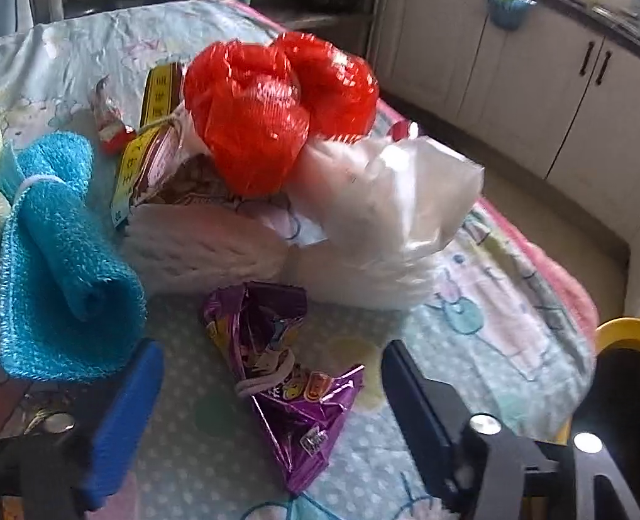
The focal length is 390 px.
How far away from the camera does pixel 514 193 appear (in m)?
1.295

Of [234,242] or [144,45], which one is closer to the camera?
[234,242]

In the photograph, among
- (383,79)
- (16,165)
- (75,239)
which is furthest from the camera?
(383,79)

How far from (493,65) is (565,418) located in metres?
1.333

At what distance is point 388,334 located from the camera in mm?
171

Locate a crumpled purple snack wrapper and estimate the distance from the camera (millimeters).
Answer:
(282, 390), 129 millimeters

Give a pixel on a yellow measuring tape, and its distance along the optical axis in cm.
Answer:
[156,100], 21.5 cm

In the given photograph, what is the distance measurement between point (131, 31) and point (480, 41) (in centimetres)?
117.7

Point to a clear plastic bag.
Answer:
[389, 214]

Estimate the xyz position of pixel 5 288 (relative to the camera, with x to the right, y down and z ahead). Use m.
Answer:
(-0.111, 0.011, 0.104)

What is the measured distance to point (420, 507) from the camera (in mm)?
116

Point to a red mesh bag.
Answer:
[276, 113]

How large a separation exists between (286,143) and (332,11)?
135.3 cm

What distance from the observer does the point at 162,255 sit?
0.145 m

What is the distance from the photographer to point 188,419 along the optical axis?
0.130 meters

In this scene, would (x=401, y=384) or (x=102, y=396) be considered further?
(x=401, y=384)

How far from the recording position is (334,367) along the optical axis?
0.156 m

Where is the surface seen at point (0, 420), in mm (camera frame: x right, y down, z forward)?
(-127, 68, 106)

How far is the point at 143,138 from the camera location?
0.629 feet

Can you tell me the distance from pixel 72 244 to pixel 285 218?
116 millimetres

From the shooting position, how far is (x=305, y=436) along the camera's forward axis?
0.119 metres
